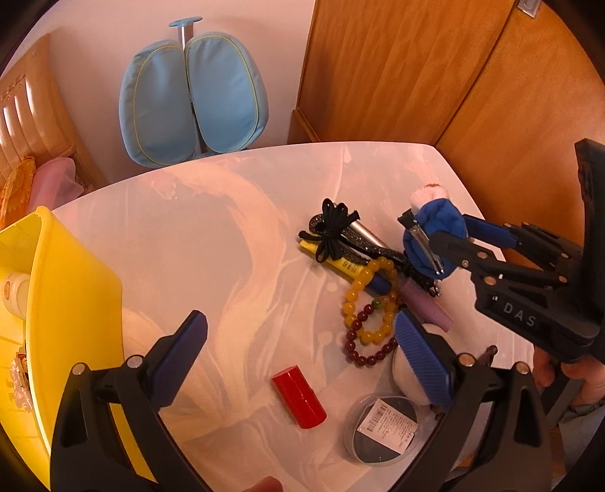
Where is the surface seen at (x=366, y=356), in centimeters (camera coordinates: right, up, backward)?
(6.3, -10.3, -19.7)

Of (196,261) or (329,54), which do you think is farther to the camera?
(329,54)

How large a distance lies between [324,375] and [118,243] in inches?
10.25

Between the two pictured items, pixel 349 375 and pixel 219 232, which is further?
pixel 219 232

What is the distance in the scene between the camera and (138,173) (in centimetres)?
98.9

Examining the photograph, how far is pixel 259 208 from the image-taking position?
25.3 cm

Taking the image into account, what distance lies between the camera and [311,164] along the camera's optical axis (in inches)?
11.64

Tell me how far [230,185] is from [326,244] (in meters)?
0.136

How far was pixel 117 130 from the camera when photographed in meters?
0.709

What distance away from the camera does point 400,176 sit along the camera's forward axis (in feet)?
1.034

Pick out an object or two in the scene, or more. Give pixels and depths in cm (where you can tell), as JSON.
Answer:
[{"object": "black bow", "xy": [333, 231], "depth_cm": 21.6}, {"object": "red cylinder", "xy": [298, 396], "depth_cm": 15.5}, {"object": "yellow bin", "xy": [72, 302]}, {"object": "yellow tube", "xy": [340, 262], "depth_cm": 22.2}, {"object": "white table", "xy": [212, 246], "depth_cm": 22.5}, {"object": "yellow bead bracelet", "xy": [368, 302]}]

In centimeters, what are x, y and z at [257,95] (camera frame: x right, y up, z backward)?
(-11.8, 42.1, -53.4)

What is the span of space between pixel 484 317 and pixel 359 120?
1.995 feet

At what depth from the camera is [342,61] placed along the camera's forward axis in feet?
1.846

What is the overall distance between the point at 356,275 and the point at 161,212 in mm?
226

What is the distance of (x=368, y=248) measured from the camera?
0.220m

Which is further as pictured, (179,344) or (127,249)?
(127,249)

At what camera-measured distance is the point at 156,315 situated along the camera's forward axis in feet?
0.605
